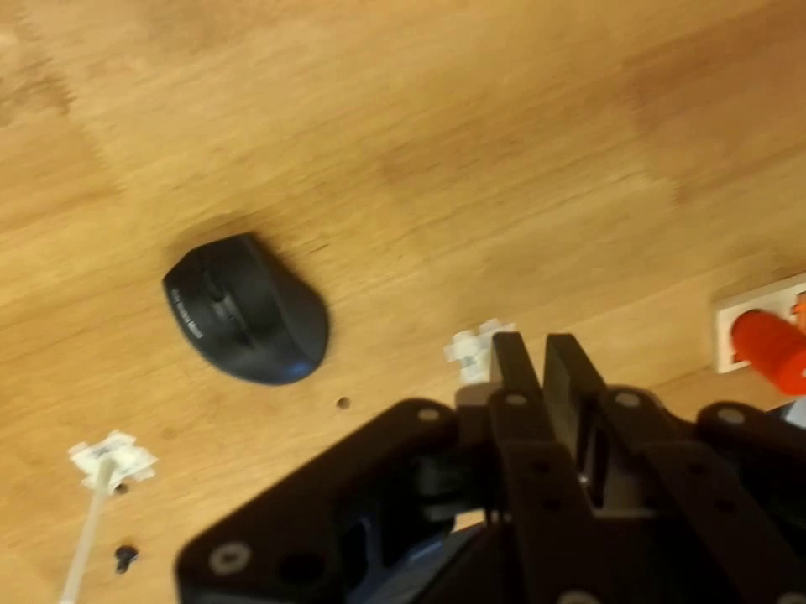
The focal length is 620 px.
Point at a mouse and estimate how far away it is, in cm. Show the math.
Position in the image: (250, 311)
Endpoints: (184, 255), (311, 372)
Size in the image = √((311 − 184)² + (372 − 255)²) = 173 px
True size ≈ 10.0 cm
Distance = focal length × true size / size in the image = 620 × 10.0 / 173 = 35.8 cm
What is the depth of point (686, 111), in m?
0.36
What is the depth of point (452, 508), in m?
0.12
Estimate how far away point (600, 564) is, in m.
0.07
